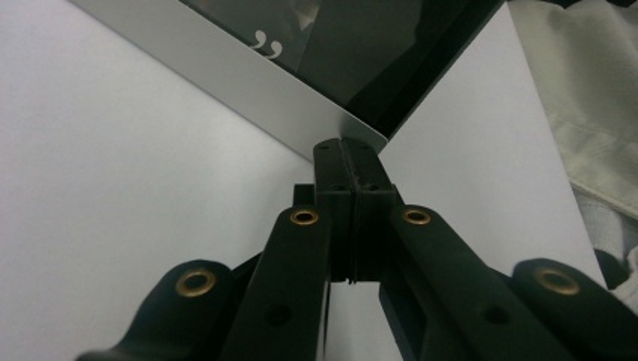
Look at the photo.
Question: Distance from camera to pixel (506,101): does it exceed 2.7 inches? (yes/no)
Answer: Yes.

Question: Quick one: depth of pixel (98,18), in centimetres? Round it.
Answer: 12 centimetres.

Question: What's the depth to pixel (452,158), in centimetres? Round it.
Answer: 13 centimetres.

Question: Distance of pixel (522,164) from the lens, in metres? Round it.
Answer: 0.14 metres.

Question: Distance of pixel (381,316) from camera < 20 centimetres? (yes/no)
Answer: Yes.

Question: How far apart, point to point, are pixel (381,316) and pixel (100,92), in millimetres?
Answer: 121 millimetres.

